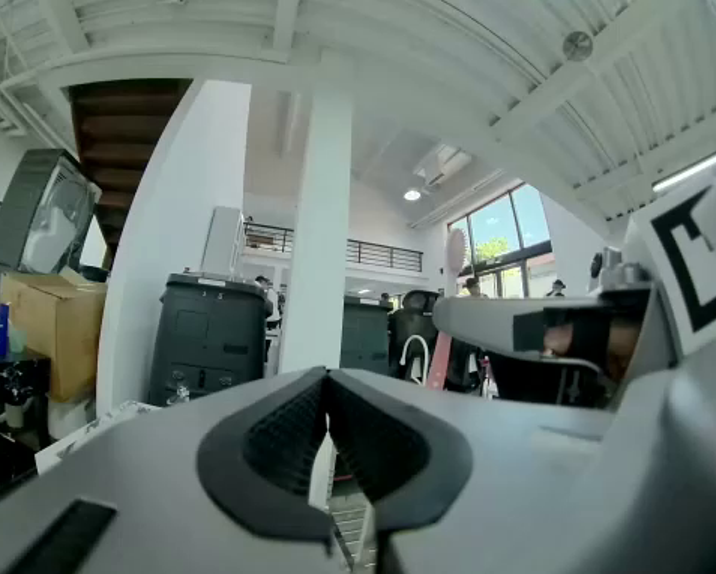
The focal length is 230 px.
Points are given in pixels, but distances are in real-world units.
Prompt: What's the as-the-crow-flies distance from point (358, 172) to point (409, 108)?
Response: around 15.3 ft

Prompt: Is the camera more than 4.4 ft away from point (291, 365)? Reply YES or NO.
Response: NO

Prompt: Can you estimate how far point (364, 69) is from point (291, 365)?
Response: around 6.1 ft

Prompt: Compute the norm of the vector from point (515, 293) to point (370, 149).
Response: around 16.3 ft

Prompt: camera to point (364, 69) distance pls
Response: around 3.9 ft

